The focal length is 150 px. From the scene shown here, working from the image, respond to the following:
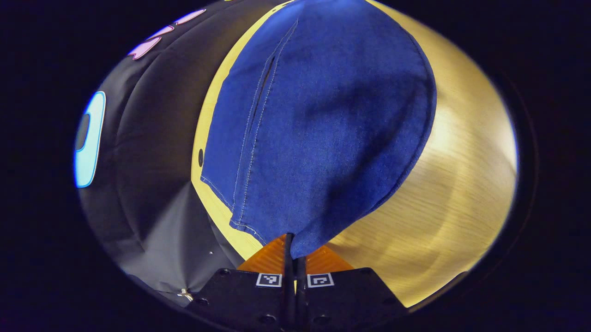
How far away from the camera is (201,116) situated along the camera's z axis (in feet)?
1.284

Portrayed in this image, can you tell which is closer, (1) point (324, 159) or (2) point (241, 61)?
(1) point (324, 159)

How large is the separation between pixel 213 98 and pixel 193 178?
329 millimetres

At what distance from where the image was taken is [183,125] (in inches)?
14.52

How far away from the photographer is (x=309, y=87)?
129 mm

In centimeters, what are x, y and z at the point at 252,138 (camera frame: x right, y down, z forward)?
(-5.7, -4.6, 18.7)

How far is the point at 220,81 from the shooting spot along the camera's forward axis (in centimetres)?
32.0

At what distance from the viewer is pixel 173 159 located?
380 mm

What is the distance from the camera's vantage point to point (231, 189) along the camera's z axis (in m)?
0.235

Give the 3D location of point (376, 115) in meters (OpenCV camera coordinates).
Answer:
(0.061, -0.046, 0.093)

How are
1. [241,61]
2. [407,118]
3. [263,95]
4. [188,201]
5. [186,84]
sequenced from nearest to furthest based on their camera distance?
[407,118] < [263,95] < [241,61] < [186,84] < [188,201]

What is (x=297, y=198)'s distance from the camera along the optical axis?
14.3cm

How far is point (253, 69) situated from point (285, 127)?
16.4 centimetres

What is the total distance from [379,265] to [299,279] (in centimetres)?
7.8

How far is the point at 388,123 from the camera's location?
87 mm

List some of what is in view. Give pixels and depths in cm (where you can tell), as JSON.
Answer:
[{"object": "table", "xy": [461, 184]}, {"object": "jeans", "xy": [318, 124], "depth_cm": 12.6}]

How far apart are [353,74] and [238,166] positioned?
0.197 m

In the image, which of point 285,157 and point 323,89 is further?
point 285,157
